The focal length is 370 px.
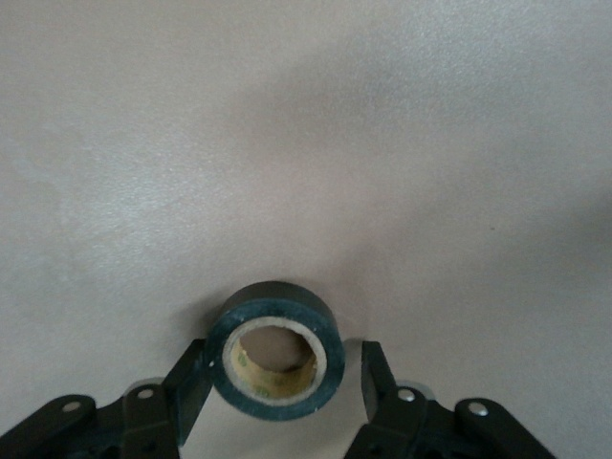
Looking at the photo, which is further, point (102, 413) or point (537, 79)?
point (537, 79)

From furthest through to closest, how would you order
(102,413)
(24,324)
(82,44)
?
(24,324)
(82,44)
(102,413)

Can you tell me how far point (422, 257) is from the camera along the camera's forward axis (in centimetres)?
15.1

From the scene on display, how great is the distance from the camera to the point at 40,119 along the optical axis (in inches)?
5.29

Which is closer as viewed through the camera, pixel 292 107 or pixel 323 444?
pixel 292 107

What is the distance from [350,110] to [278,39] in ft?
0.118

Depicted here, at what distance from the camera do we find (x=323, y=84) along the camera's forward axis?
0.136 metres

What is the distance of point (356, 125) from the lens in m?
0.139

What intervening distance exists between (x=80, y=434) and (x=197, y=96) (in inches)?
4.44

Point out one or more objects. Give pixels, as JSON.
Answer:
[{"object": "black tape ring", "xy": [273, 297]}]

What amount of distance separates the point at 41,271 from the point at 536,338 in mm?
208

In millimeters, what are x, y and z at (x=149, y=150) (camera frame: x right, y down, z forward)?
(-60, -31, 138)

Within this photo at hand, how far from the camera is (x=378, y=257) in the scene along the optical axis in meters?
0.150

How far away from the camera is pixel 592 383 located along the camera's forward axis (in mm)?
165

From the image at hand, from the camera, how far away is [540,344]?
0.160 metres

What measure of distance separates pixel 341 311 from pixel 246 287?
41mm

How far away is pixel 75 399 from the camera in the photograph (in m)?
0.106

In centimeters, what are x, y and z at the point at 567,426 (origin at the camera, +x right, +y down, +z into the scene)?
(11.9, 8.9, 16.9)
